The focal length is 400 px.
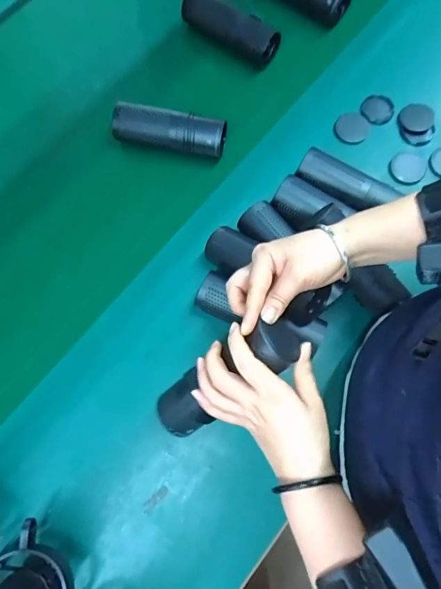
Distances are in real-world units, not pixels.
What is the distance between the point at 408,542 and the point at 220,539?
0.272 meters

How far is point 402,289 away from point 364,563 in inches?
11.95

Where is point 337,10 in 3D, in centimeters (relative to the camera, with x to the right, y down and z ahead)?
(19.3, -46.6, 66.6)

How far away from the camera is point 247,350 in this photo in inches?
13.93

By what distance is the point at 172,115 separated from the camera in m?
0.594

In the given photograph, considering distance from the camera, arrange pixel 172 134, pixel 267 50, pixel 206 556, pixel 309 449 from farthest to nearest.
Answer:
pixel 267 50 → pixel 172 134 → pixel 206 556 → pixel 309 449

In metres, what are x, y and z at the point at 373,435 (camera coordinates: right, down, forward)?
(0.132, 0.122, 0.349)

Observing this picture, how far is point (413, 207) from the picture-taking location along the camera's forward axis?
1.173 feet

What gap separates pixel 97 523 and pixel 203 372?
0.264m

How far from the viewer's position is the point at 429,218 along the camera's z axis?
0.347 meters

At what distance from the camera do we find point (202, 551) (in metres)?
0.481

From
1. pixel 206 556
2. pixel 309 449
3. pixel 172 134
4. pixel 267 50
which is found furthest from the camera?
pixel 267 50

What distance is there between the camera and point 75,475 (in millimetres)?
511

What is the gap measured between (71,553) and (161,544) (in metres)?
0.104

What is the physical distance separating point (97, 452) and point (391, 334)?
1.260 ft

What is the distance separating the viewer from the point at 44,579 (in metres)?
0.436

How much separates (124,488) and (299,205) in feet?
1.392

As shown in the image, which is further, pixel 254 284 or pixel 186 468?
pixel 186 468

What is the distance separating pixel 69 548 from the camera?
0.478 m

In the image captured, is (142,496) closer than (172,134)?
Yes

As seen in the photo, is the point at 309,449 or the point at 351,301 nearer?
the point at 309,449

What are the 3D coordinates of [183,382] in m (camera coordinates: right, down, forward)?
(-0.040, 0.095, 0.438)

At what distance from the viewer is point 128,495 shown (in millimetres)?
496
